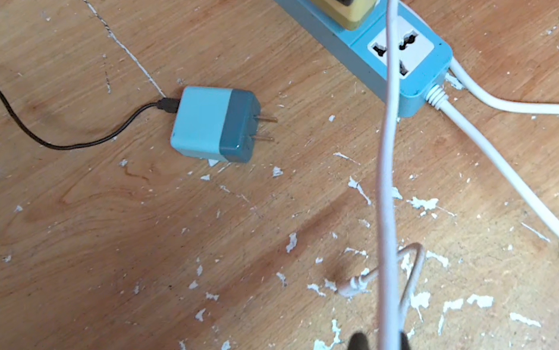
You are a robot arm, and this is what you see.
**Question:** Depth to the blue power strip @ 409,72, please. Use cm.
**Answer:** around 24.5 cm

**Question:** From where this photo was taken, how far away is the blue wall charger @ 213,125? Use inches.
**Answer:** around 10.4 in

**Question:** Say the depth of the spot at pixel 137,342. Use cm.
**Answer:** around 26.9 cm

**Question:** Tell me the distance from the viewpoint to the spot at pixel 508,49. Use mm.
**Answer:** around 266 mm

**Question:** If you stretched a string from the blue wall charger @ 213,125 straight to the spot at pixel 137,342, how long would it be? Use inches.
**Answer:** around 4.9 in

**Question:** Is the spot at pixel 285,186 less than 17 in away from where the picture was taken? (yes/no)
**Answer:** yes

